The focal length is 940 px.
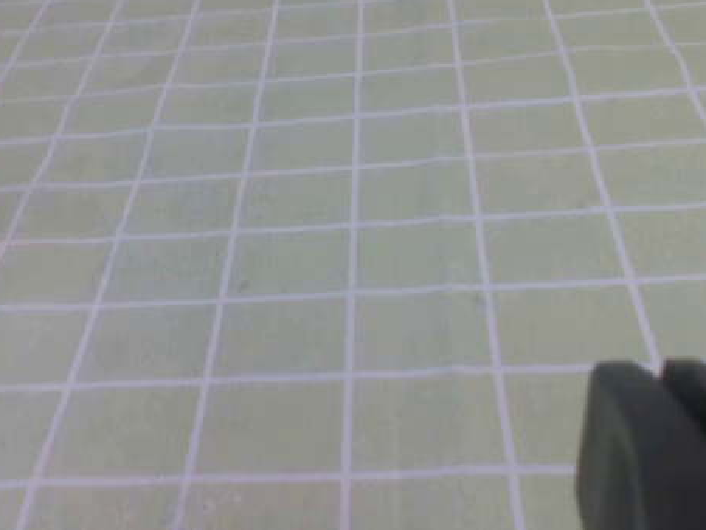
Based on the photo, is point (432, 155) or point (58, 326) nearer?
point (58, 326)

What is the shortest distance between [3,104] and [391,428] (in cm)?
30.5

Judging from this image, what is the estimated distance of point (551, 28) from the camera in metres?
0.491

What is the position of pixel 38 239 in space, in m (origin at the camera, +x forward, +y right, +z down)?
(0.400, -0.136, -0.011)

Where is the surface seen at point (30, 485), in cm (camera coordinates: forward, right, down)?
(30.1, -10.4, 7.2)

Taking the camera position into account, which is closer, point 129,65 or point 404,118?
point 404,118

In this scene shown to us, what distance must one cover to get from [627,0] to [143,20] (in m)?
0.271

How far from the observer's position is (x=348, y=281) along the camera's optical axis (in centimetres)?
36.2

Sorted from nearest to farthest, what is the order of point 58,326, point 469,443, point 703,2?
point 469,443, point 58,326, point 703,2

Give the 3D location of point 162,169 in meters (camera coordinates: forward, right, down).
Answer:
(0.432, -0.088, -0.044)

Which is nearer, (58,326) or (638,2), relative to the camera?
(58,326)

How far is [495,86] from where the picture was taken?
45.6 cm

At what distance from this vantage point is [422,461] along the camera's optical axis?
0.972ft

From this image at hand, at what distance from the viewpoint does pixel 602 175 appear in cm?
39.6

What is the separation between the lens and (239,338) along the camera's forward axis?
0.343 meters

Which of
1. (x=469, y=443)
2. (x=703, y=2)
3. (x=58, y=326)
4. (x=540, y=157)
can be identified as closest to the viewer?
(x=469, y=443)

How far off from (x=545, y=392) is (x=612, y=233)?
3.40 inches

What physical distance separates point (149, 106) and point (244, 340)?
184mm

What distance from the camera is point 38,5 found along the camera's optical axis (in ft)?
1.915

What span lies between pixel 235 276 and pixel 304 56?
0.570 ft

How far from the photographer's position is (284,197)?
406mm

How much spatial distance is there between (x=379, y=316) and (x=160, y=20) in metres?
0.288

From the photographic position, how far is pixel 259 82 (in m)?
0.482
